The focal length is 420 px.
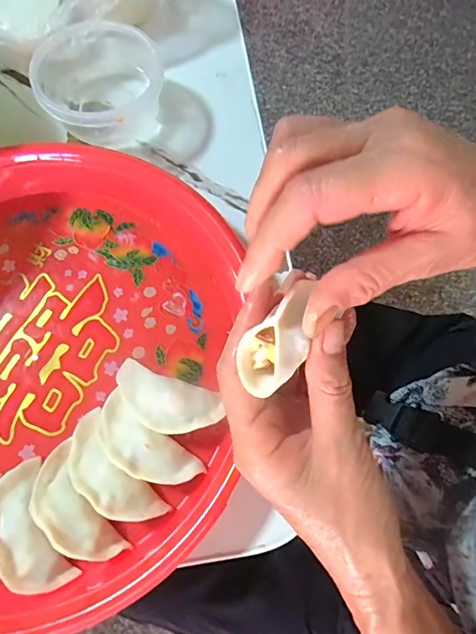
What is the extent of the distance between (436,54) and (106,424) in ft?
4.420

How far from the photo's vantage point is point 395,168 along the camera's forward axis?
15.4 centimetres

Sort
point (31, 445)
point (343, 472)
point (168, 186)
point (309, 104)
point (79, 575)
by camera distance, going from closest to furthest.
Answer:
1. point (343, 472)
2. point (79, 575)
3. point (31, 445)
4. point (168, 186)
5. point (309, 104)

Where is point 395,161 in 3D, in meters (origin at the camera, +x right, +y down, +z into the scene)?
(0.057, -0.056, 0.153)

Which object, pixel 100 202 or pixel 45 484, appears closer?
pixel 45 484

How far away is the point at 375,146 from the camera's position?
0.520ft

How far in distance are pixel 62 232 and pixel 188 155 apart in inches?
4.81

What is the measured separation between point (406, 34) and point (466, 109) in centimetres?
27.3

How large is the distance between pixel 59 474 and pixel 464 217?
0.261 m

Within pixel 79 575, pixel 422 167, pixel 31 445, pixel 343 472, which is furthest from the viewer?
pixel 31 445

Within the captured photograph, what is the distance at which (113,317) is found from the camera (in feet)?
1.018

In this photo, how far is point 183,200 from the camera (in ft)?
1.037

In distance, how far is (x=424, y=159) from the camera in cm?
15.2

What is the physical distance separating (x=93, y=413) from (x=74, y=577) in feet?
0.315

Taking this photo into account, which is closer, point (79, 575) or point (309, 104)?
point (79, 575)

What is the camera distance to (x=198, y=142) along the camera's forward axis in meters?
0.364

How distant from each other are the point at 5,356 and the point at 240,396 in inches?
7.77

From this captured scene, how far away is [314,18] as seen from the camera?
120.9cm

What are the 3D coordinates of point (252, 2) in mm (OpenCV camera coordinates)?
(42, -892, 1205)

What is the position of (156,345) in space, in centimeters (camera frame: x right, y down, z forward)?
(-5.8, 2.1, 30.5)

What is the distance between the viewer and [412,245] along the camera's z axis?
171mm

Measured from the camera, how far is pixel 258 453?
190mm

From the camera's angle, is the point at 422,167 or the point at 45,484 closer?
the point at 422,167
